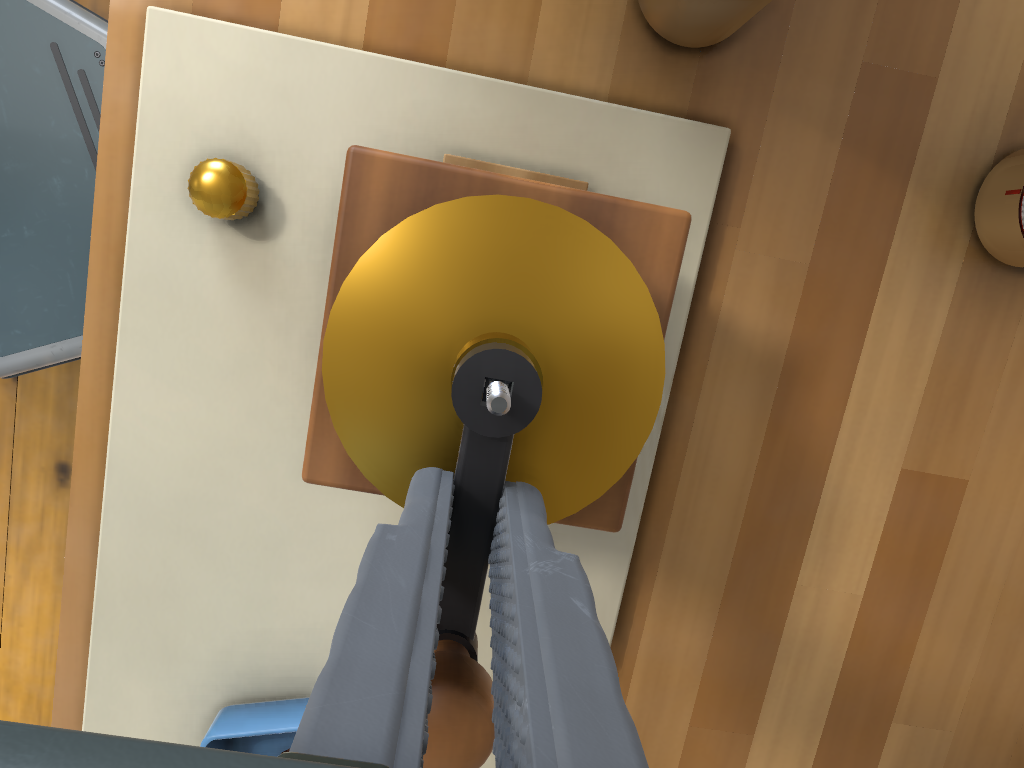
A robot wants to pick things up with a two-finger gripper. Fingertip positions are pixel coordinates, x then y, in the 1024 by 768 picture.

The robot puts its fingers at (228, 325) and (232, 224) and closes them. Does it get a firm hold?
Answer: No

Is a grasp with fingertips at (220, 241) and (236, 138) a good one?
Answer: Yes

